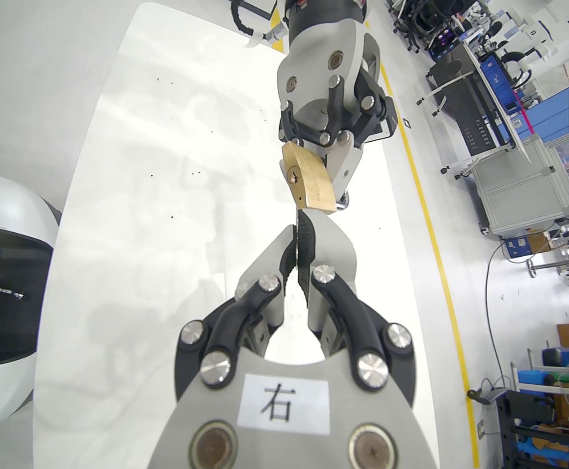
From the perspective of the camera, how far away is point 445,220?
81.48 inches

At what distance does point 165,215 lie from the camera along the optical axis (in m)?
0.285

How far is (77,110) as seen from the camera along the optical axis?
89.8 centimetres

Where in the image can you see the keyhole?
(293,176)

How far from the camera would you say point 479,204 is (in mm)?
2578

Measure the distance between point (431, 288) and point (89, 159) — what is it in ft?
6.827

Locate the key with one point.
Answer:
(296,222)

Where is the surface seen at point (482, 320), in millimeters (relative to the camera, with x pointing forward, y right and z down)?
(1878, 1838, 908)

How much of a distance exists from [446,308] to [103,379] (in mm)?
2171

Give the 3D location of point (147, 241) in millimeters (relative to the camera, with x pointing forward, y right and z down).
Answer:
(265, -183, 22)

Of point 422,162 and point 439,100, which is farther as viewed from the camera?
point 439,100

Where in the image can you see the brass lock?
[311,184]

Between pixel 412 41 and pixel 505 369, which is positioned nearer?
pixel 505 369

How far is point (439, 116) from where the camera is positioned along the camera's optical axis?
112.40 inches

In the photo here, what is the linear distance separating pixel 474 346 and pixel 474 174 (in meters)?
2.006

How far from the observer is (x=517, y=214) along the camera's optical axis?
2.163m

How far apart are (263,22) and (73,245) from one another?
2354 millimetres

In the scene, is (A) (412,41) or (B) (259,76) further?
(A) (412,41)

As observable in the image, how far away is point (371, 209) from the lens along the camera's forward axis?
0.460 meters

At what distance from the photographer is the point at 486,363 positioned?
1725 mm
